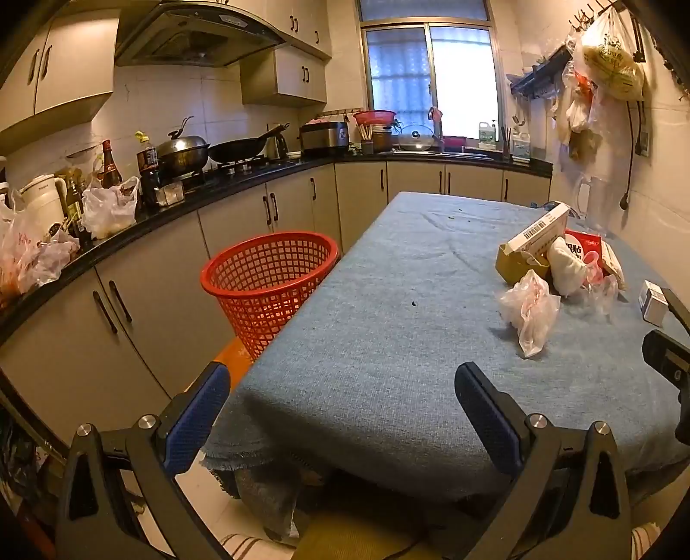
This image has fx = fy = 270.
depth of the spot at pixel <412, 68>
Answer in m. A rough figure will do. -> Its depth is about 1.61 meters.
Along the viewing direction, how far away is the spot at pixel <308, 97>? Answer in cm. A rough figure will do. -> 161 centimeters or so.
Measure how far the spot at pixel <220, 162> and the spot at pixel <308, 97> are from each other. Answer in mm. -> I'd say 986 millimeters.
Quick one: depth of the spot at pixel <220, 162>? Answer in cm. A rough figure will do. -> Maybe 115 centimeters.
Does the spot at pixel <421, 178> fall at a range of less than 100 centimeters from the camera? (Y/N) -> N.
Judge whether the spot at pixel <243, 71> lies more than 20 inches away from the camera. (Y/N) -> Y.
